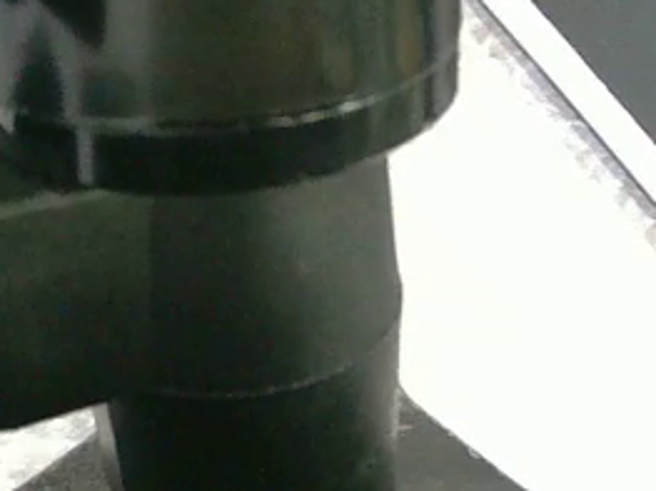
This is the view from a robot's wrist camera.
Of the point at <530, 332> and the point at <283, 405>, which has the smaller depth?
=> the point at <283, 405>
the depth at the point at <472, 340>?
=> approximately 22.0cm
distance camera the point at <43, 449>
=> approximately 19.2cm
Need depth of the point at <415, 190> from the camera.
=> approximately 23.1cm
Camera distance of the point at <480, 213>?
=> approximately 23.3cm
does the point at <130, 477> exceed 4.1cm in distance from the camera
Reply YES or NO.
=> YES
